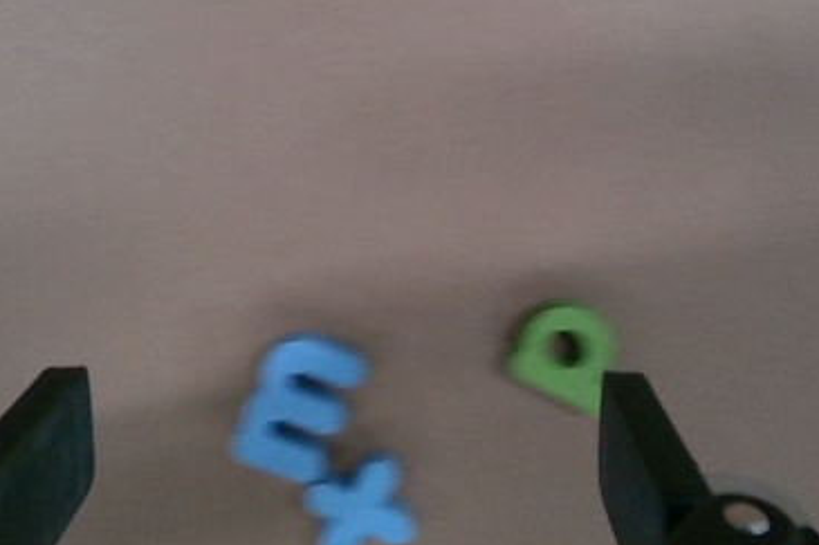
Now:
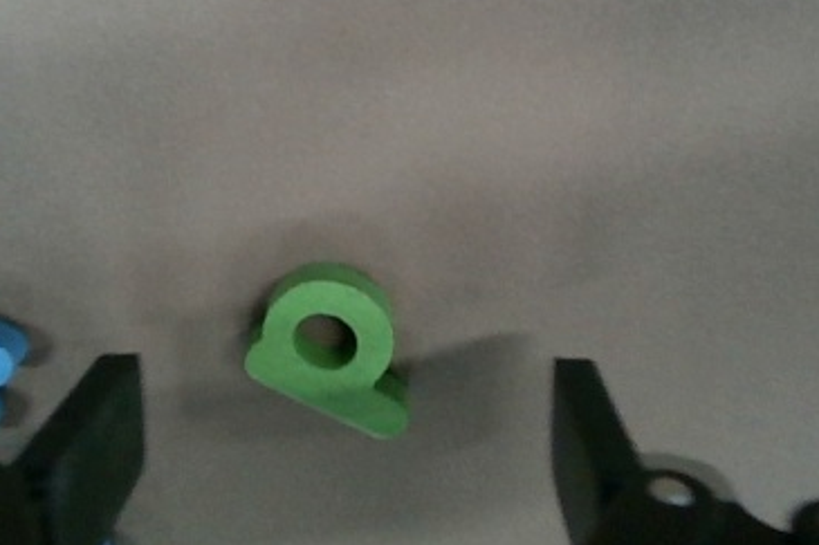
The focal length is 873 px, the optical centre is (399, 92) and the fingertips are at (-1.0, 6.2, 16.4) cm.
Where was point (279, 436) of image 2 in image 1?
[534, 418]
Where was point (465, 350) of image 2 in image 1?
[673, 358]
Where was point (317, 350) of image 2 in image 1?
[558, 355]
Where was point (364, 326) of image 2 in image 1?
[592, 338]
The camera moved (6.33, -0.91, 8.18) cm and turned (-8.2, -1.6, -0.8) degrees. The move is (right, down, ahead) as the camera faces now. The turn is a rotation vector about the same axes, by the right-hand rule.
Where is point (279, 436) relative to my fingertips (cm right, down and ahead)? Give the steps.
Match in image 1: (534, 418)
Lens distortion: small
Without the rotation = (534, 418) rotated by (8.2, 1.6, 0.8) degrees = (549, 285)
Shift in x = 549 - 279 = 270 px
Pixels from centre = 549 - 399 = 150 px
Depth = (focal length * move right - pixels from centre * move ahead) / shift = (873 * 6.33 - 150 * 8.18) / 270 = (5526.09 - 1227) / 270 = 4299.09 / 270 = 15.9 cm
Right of the camera = (x - centre x) * depth / focal length = (279 - 399) * 15.9 / 873 = -2.2 cm
Down from the camera = (y - centre y) * depth / focal length = (436 - 92) * 15.9 / 873 = 6.3 cm
Offset = (right, down, depth) - fingertips = (-2.2, 6.3, 15.9) - (-1.0, 6.2, 16.4) = (-1.2, 0.1, -0.5) cm
If I closed now, would that point be between the fingertips? yes
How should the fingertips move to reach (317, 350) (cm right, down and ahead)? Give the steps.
Match in image 1: (558, 355)
Lens distortion: small
Without the rotation = (558, 355) rotated by (8.2, 1.6, 0.8) degrees = (575, 227)
Shift in x = 575 - 317 = 258 px
Pixels from centre = 575 - 399 = 176 px
Depth = (focal length * move right - pixels from centre * move ahead) / shift = (873 * 6.33 - 176 * 8.18) / 258 = (5526.09 - 1439.68) / 258 = 4086.41 / 258 = 15.8 cm
Right of the camera = (x - centre x) * depth / focal length = (317 - 399) * 15.8 / 873 = -1.5 cm
Down from the camera = (y - centre y) * depth / focal length = (350 - 92) * 15.8 / 873 = 4.7 cm
Offset = (right, down, depth) - fingertips = (-1.5, 4.7, 15.8) - (-1.0, 6.2, 16.4) = (-0.5, -1.5, -0.6) cm
If I closed now, would that point be between the fingertips? maybe
